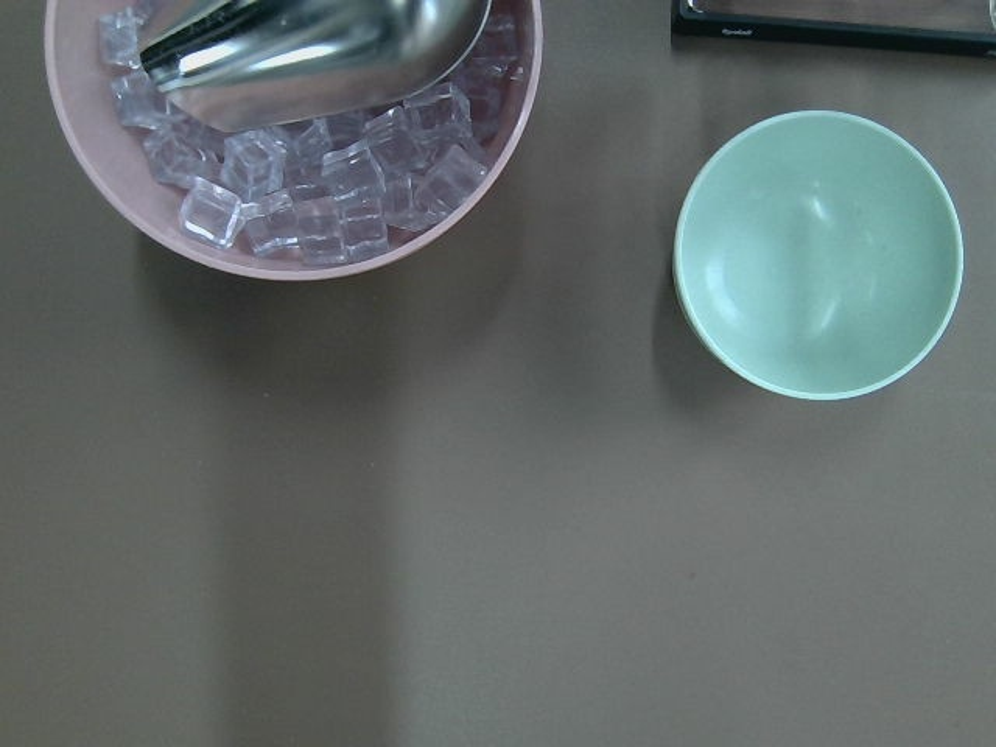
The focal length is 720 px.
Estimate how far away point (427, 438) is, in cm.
37.8
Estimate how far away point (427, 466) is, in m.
0.378
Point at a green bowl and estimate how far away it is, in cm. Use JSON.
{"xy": [817, 257], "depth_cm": 37.9}
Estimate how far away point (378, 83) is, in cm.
29.6
